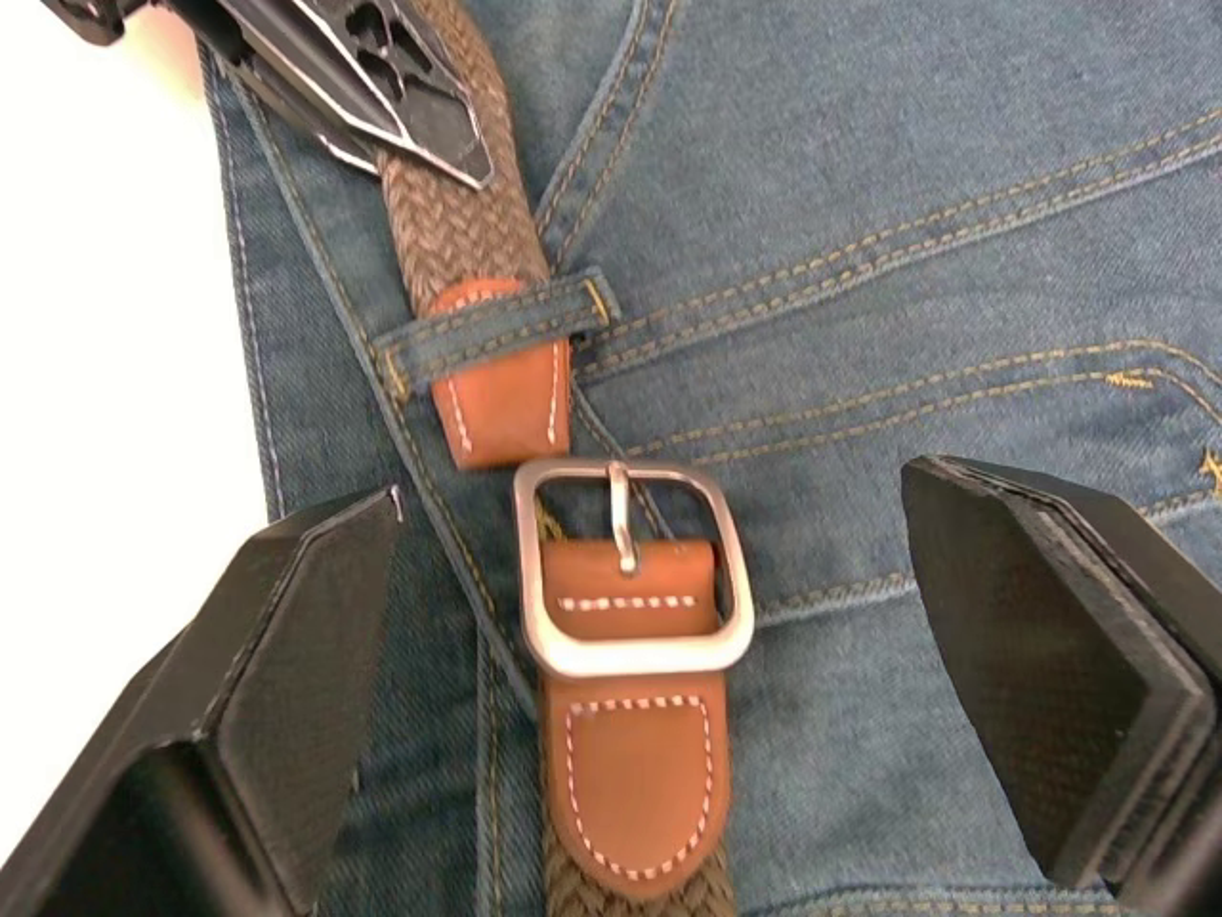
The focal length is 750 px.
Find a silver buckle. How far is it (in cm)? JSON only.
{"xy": [569, 658], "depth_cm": 11.3}
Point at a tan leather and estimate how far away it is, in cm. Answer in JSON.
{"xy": [634, 746], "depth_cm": 11.5}
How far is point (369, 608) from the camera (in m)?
0.089
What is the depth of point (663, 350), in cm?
15.4
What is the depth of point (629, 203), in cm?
16.6
